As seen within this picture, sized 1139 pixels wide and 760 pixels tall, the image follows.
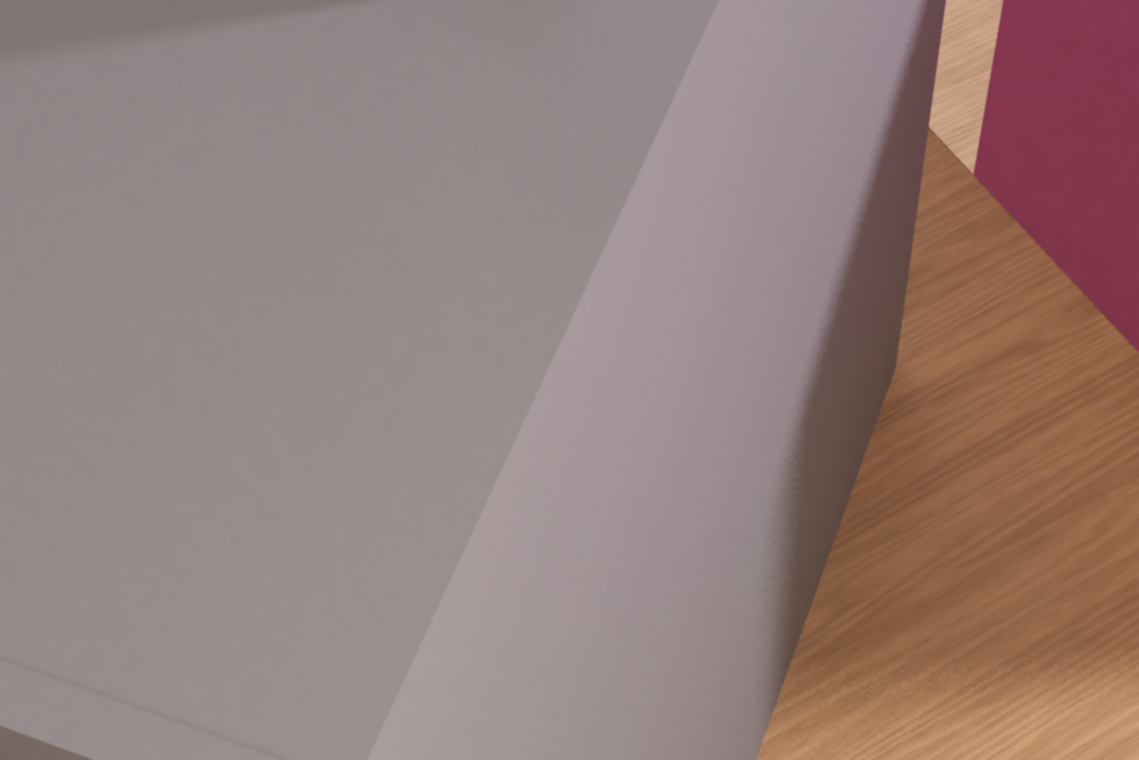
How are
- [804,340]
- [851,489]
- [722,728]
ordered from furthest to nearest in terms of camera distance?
1. [851,489]
2. [722,728]
3. [804,340]

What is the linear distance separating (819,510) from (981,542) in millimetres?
129

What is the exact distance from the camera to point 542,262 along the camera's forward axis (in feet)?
1.307

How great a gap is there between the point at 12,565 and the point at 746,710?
1.675 feet

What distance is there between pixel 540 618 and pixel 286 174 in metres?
0.110

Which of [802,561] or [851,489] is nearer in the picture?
[802,561]

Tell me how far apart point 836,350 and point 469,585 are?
0.434 metres

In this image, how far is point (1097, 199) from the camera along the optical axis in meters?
1.285

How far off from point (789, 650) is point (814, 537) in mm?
64

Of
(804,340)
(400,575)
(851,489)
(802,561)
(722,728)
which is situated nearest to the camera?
(400,575)

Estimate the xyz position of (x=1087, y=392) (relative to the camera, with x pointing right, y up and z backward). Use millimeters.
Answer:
(265, -6, -1022)

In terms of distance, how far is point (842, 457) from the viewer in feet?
3.004

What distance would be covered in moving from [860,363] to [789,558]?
10.0 centimetres

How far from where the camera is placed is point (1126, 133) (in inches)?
47.93

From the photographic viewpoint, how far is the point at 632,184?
408 millimetres

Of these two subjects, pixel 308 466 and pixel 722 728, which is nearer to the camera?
pixel 308 466

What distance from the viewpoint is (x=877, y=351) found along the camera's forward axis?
934 mm

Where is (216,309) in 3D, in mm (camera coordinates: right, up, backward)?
(-70, 14, -397)

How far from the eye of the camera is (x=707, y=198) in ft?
1.575

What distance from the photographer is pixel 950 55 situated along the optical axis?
2062 mm

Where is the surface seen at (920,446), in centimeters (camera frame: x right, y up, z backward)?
(17.7, -3.3, -101.1)

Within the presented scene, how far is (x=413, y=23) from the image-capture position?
1.430 feet
